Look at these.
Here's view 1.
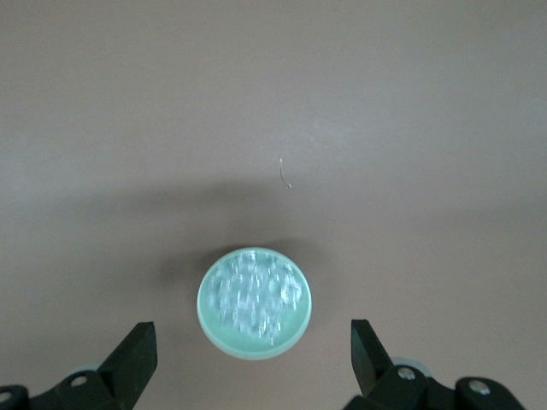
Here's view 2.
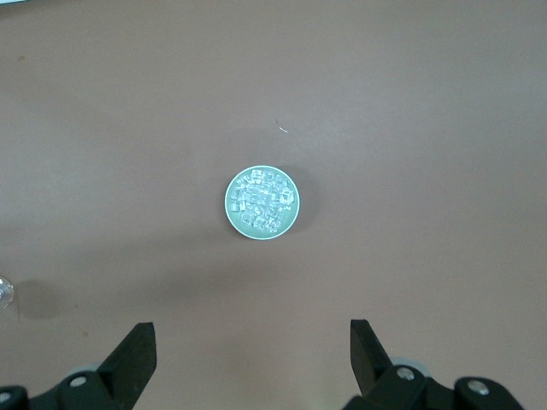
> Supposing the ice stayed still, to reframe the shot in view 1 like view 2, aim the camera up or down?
down
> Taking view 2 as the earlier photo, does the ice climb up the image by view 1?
no
